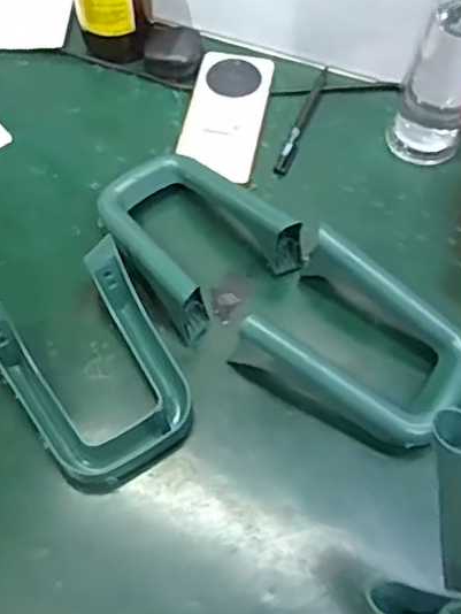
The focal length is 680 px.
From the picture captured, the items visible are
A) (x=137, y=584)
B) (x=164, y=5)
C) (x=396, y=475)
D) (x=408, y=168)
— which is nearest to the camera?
(x=137, y=584)

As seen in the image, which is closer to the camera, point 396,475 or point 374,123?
point 396,475

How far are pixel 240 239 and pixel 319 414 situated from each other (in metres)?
0.18

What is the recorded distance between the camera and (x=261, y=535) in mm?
476

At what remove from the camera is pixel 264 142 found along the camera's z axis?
0.67m

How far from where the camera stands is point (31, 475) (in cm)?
48.8

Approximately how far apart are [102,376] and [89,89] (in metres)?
0.34

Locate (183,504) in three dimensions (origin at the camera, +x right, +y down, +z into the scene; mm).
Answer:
(-35, 138, 482)

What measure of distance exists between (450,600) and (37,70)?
0.64m

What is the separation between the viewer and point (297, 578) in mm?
464

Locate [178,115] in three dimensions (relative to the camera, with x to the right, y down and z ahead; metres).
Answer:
(-0.054, -0.193, 0.678)

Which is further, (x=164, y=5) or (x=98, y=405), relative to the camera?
(x=164, y=5)

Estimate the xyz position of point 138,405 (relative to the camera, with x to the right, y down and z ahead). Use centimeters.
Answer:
(-7.1, 7.4, 51.3)

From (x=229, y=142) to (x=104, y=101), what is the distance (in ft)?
0.48

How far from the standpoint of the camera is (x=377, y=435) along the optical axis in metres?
0.51

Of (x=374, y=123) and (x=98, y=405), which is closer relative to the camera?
(x=98, y=405)

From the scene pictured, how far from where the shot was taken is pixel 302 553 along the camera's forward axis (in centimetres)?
47.1

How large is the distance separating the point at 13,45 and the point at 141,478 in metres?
0.50

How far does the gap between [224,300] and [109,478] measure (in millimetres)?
178

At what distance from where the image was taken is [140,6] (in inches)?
26.72

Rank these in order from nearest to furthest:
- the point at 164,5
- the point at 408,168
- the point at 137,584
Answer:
1. the point at 137,584
2. the point at 408,168
3. the point at 164,5

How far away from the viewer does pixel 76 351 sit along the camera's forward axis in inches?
21.49

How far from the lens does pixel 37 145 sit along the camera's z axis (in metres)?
0.66
